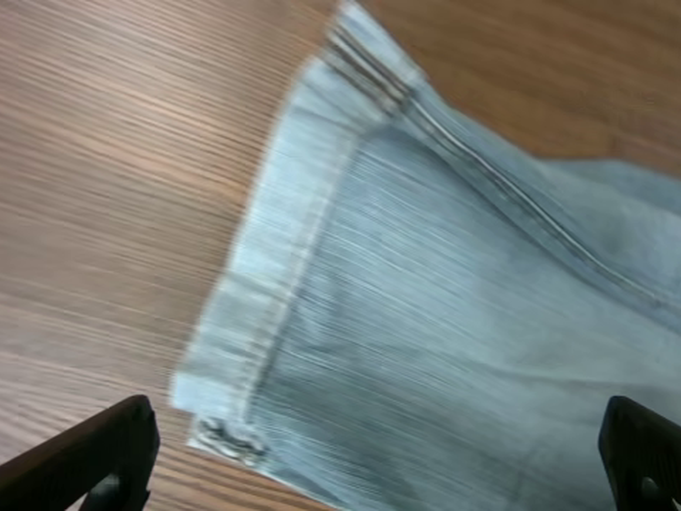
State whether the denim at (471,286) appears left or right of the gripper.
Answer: Right for the denim at (471,286).
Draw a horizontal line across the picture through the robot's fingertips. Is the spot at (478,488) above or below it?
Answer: In the picture, the spot at (478,488) is below the robot's fingertips.
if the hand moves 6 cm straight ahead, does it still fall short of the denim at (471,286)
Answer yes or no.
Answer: yes
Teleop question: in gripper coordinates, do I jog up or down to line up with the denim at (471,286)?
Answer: Move down.
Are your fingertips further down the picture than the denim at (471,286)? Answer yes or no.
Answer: Yes.
